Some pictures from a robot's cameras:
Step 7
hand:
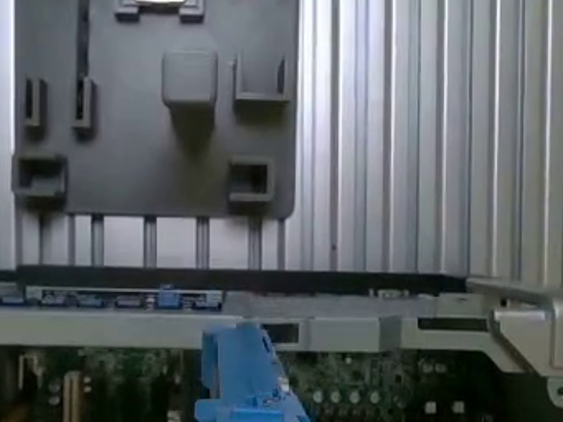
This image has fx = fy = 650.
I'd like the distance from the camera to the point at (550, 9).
about 52.5 centimeters
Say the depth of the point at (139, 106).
about 47.6 centimeters
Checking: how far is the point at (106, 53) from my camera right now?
about 47.3 centimeters
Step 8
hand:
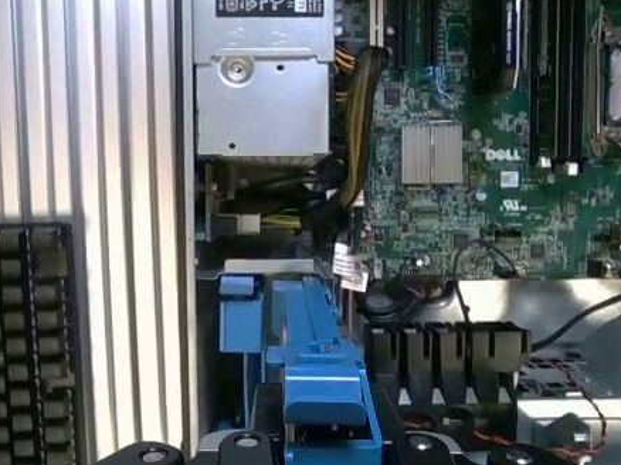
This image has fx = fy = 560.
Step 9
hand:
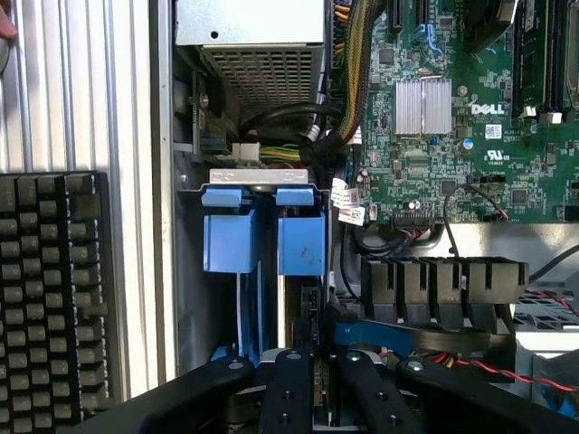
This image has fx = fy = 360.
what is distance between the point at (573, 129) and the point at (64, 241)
about 43.3 centimeters
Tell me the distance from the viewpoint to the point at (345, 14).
about 25.7 centimeters
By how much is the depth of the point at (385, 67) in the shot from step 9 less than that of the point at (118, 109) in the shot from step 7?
18.3 centimeters
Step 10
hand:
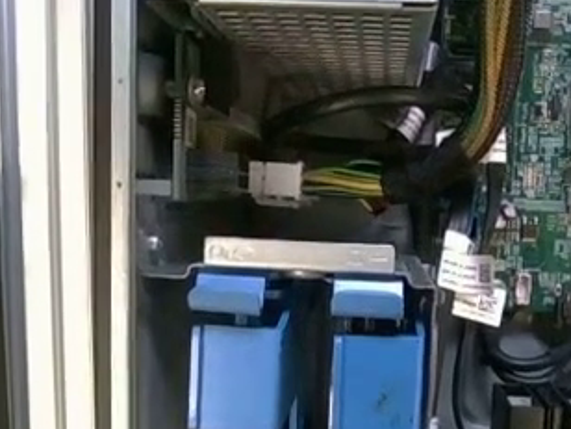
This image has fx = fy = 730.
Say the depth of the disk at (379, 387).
about 16.8 centimeters
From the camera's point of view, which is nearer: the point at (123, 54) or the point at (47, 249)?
the point at (123, 54)
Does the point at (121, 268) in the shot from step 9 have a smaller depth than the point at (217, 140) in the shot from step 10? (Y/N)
N
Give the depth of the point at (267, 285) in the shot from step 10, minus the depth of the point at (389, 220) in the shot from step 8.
-23.6 centimeters
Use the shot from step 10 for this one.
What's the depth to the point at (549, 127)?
about 29.5 centimeters
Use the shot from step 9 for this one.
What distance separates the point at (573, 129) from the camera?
about 28.8 centimeters
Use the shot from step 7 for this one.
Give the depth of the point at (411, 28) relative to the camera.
about 51.0 centimeters
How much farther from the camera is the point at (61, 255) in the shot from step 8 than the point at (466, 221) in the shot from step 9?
11.1 centimeters
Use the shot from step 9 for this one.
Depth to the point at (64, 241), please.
about 29.9 centimeters
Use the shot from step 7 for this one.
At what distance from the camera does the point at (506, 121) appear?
about 51.4 centimeters
